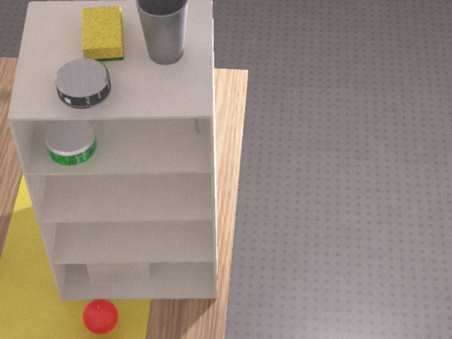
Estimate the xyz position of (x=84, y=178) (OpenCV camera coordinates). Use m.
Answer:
(-0.264, 0.016, 1.674)

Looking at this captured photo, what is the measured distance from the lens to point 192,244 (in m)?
1.744

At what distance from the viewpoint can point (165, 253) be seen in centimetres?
173.1

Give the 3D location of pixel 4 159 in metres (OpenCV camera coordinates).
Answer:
(-0.509, -0.024, 2.067)

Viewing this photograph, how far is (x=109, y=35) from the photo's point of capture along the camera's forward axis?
146.9 centimetres

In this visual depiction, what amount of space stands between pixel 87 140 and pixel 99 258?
1.020 feet

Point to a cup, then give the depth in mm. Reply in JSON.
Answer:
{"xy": [163, 28], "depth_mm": 1397}

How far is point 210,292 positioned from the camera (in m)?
1.835

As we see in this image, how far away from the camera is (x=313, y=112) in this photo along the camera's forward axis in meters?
3.129

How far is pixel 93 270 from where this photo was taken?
1.813 m

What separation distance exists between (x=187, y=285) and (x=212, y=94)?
0.552m

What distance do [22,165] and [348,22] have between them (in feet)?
7.092

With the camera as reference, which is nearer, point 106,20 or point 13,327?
point 106,20

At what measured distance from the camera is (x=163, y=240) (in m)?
1.751

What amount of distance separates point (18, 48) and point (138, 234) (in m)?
1.783

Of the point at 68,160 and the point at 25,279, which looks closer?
the point at 68,160

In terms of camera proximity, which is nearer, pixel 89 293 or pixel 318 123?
pixel 89 293

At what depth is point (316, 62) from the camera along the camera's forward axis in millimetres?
3284
